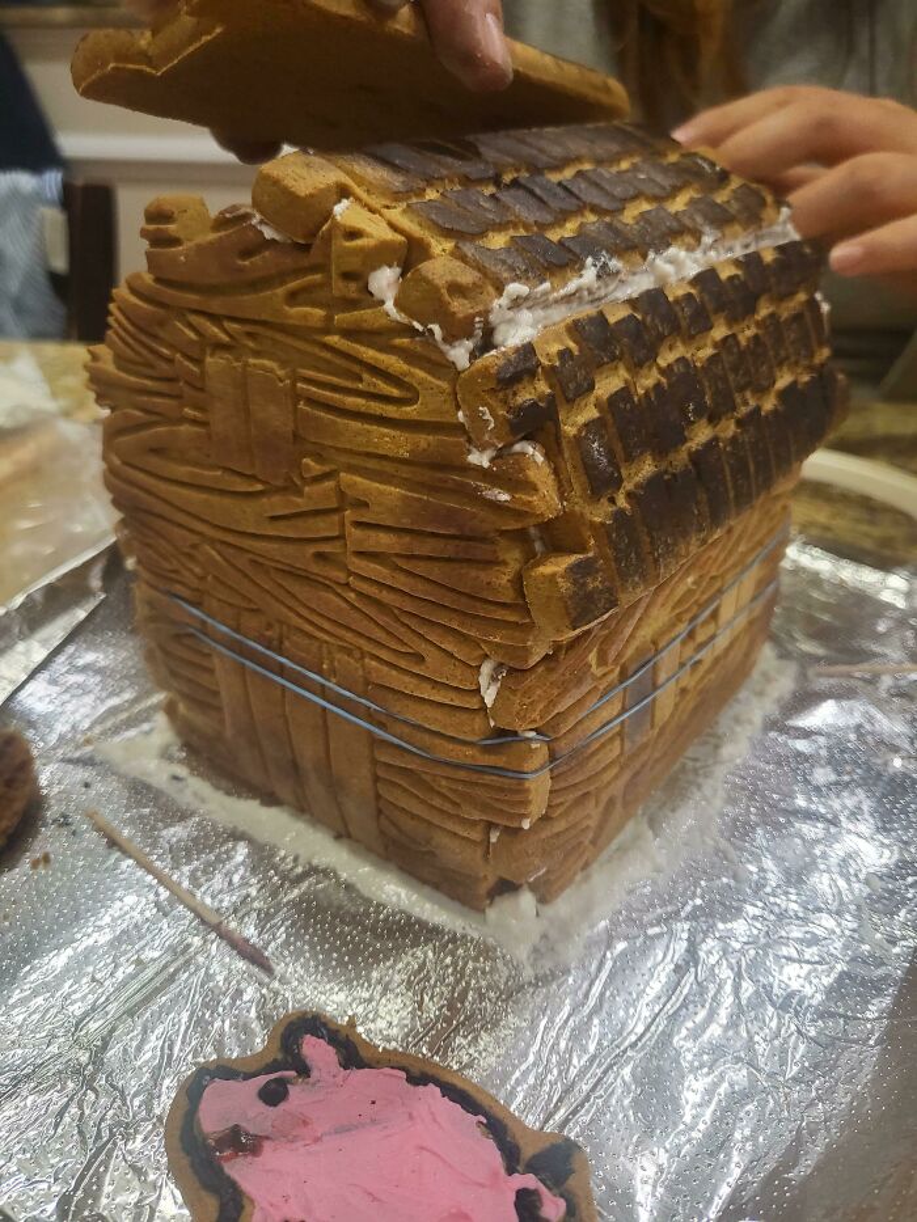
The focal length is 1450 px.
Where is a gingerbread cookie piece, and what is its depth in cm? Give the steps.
Pixel: (359, 1142)
Endpoints: (170, 1115), (587, 1174)
Size in pixels = √((587 − 170)² + (1174 − 1115)²) = 421 px
True size ≈ 10.4 cm
Distance from the camera = focal length × true size ÷ size in pixels = 1450 × 10.4 ÷ 421 = 35.8 cm
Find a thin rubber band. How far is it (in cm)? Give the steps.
Pixel: (448, 735)
Endpoints: (202, 635), (784, 536)
Size in pixels = √((784 − 202)² + (635 − 536)²) = 590 px
True size ≈ 16.8 cm
Distance from the camera = focal length × true size ÷ size in pixels = 1450 × 16.8 ÷ 590 = 41.3 cm
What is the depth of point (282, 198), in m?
0.34
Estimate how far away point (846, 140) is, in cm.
49.9
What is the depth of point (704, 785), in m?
0.47
